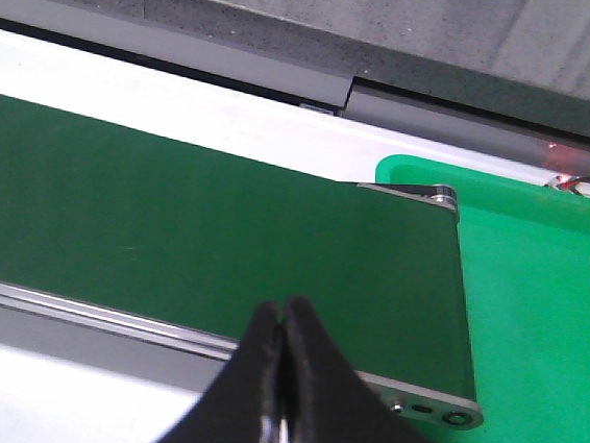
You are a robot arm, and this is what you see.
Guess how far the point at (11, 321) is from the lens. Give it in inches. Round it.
13

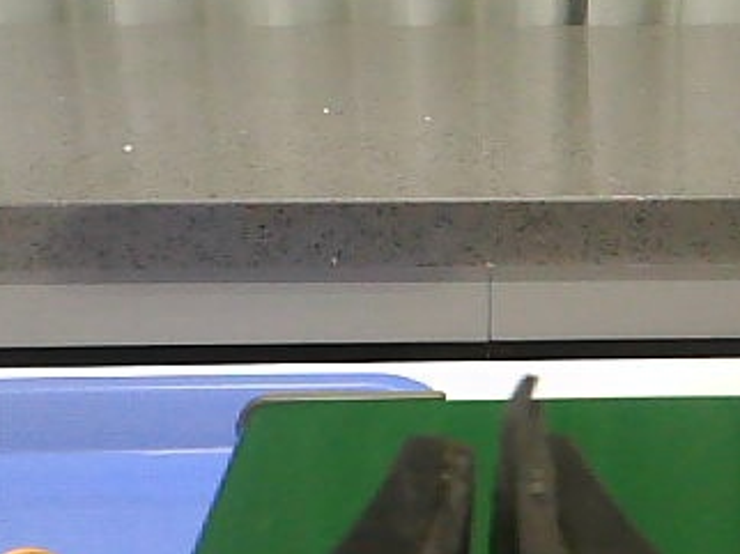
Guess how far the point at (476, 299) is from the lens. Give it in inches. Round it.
25

